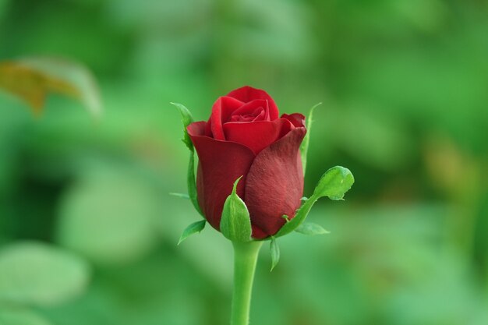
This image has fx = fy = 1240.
what length is the green sepal located at (x=192, y=156)
Measure in inches. -> 1.6 in
Please, the length of the red rose located at (x=249, y=158) (inches)? -> 2.1 in
Checking: how far is the green sepal located at (x=192, y=156) from the red rose located at (x=249, y=158) (inches)? -> 0.9 in
For a 0.7 in opening, is the red rose located at (x=249, y=158) narrow enough? -> no
